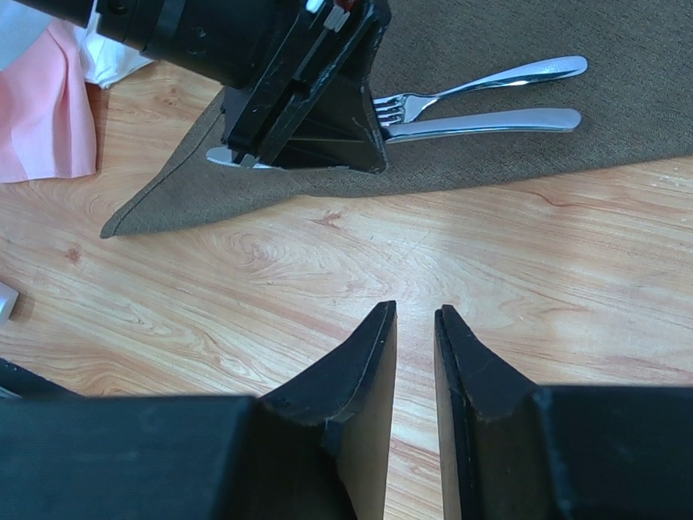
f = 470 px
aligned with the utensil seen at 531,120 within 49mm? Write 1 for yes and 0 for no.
0
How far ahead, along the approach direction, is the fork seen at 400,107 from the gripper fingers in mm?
211mm
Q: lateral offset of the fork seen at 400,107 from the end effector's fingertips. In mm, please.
Left 10mm
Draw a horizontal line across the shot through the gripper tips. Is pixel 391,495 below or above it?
Below
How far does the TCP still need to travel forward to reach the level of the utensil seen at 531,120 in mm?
173mm
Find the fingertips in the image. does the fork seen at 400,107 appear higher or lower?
Higher
